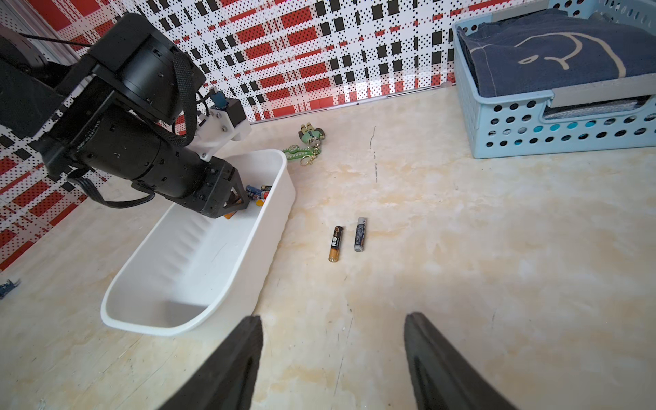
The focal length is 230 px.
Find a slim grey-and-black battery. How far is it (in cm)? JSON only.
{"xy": [358, 246], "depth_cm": 26.5}
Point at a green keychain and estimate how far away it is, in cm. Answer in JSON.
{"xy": [311, 134], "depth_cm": 45.0}
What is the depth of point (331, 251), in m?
0.27
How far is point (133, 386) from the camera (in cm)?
24.0
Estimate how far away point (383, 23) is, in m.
0.46
